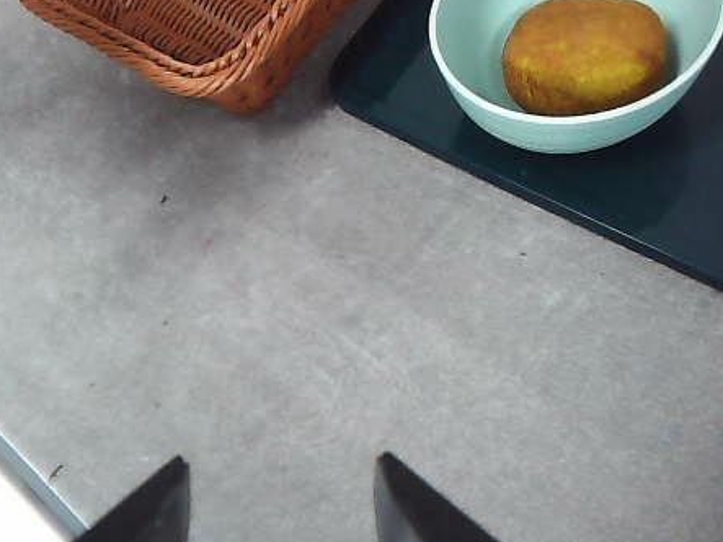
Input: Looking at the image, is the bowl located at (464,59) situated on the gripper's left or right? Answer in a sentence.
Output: Relative to my fingers, the bowl located at (464,59) is on my right.
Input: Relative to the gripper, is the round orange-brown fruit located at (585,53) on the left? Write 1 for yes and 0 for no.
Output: 0
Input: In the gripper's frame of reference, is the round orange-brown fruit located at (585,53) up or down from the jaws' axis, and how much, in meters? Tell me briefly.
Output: It's 0.057 m up in the gripper's frame.
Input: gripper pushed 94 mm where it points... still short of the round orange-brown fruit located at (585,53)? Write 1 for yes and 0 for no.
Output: 1
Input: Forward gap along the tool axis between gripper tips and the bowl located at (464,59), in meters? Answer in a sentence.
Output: Projected onto the approach axis, the distance from the fingertips to the bowl located at (464,59) comes to 0.266 m.
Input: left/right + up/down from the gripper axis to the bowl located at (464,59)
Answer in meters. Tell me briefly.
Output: Shift 0.088 m right and 0.053 m up.
